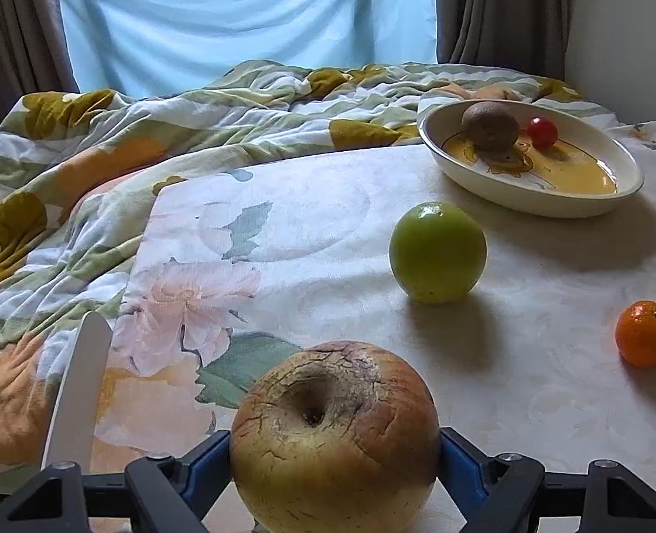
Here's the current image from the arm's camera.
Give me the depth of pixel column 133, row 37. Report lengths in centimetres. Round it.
127 cm
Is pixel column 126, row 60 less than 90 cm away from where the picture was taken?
no
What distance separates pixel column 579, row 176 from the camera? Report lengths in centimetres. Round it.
33 cm
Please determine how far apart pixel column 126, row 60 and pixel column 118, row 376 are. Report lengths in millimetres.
1494 mm
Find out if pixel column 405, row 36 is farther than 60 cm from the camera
yes
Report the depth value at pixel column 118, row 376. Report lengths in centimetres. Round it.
21 cm
